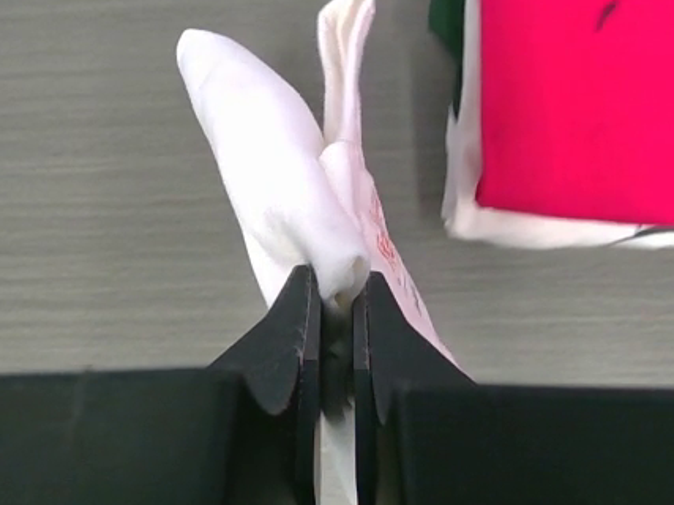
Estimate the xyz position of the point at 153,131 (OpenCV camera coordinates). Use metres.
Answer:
(-0.140, -0.093, 0.472)

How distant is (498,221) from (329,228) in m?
0.258

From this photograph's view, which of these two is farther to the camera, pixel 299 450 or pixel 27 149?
pixel 27 149

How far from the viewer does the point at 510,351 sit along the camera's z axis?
447 mm

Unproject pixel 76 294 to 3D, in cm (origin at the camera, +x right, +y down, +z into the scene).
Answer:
(-19.5, 3.1, 46.9)

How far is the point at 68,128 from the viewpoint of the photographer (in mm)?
477

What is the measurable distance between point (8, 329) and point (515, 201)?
0.378 metres

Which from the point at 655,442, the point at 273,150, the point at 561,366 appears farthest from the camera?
the point at 561,366

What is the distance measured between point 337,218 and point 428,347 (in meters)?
0.052

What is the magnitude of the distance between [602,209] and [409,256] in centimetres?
14.9

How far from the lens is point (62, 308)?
0.470m

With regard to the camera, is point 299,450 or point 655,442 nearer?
point 655,442

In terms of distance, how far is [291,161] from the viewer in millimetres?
148

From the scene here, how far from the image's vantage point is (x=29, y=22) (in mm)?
483

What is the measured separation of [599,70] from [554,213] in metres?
0.083

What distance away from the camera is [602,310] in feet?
1.455

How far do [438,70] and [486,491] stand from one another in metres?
0.457

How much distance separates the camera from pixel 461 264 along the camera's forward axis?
1.483 ft

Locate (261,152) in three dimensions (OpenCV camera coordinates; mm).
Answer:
(-19, -25, 153)

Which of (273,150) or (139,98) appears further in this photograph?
(139,98)

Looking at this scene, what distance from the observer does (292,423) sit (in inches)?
2.99

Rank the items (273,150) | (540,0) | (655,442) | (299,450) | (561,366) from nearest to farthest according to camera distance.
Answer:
(655,442) → (299,450) → (273,150) → (540,0) → (561,366)

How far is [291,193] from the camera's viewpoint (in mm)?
145
